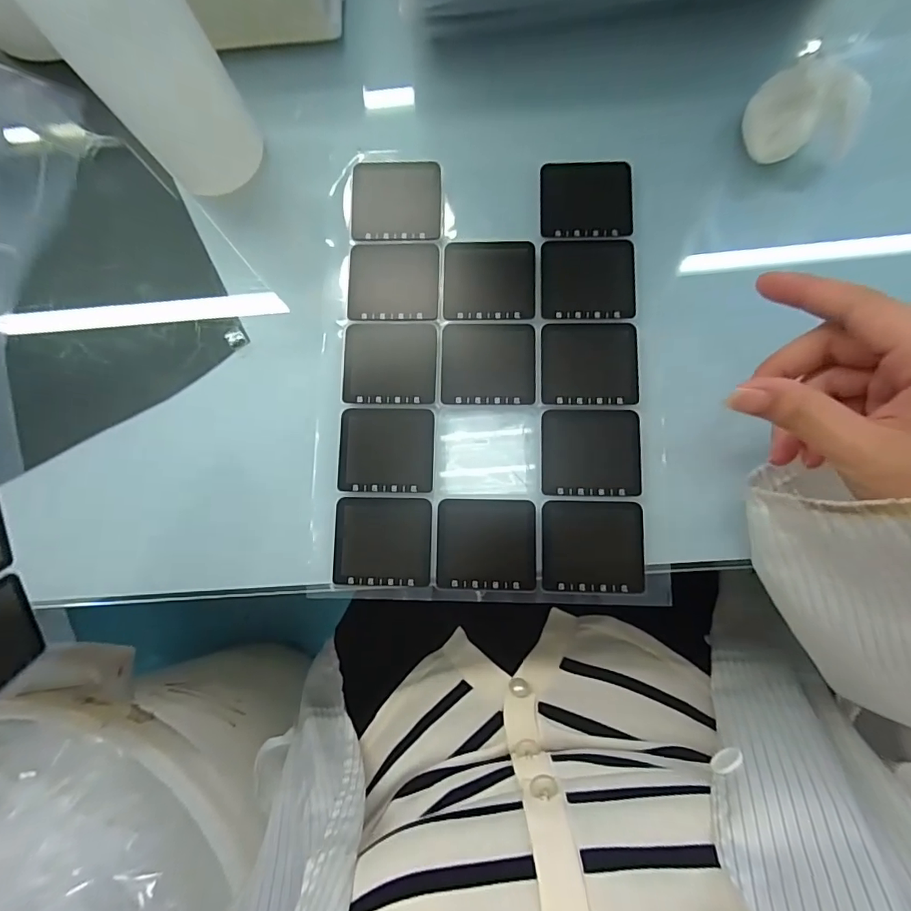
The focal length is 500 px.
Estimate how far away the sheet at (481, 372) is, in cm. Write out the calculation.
Endpoints: (549, 163), (546, 597)
True size ≈ 25.8 cm
Apparent size = √((549 - 546)² + (597 - 163)²) = 434 px
Distance from the camera = focal length · true size / apparent size = 500 · 25.8 / 434 = 29.7 cm
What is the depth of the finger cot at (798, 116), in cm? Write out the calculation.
Endpoints: (744, 109), (866, 109)
True size ≈ 6.9 cm
Apparent size = 866 - 744 = 122 px
Distance from the camera = focal length · true size / apparent size = 500 · 6.9 / 122 = 28.3 cm
